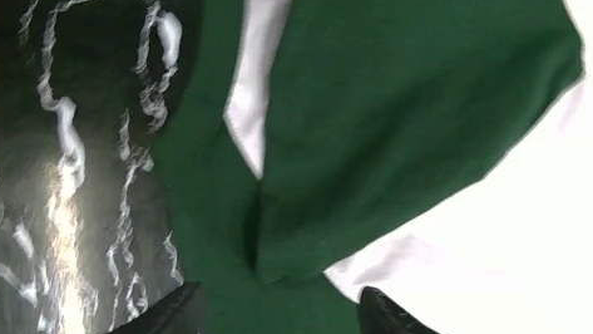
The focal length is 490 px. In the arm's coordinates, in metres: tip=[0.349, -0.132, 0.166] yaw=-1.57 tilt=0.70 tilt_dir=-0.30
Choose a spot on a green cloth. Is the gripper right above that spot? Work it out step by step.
Green cloth: pixel (430, 42)
Where the gripper would land: (220, 214)
Offset right in the image: about 0.124 m
Offset up in the image: about 0.103 m
Image right, in the arm's axes = (cos(yaw), sin(yaw)) = (cos(-1.57), sin(-1.57)) = (0.001, -1.000)
Image up, in the arm's axes = (-sin(yaw), cos(yaw)) = (1.000, 0.001)
Move = offset right * image right + offset up * image up = 0.124 * (0.001, -1.000) + 0.103 * (1.000, 0.001) = (0.103, -0.124) m
Target = tip + move = (0.349, -0.132) + (0.103, -0.124) = (0.452, -0.256) m
Distance to move = sqrt(0.103^2 + (-0.124)^2) = 0.161 m
Lined up (within 0.02 m)? 0.161 >= 0.02, so no
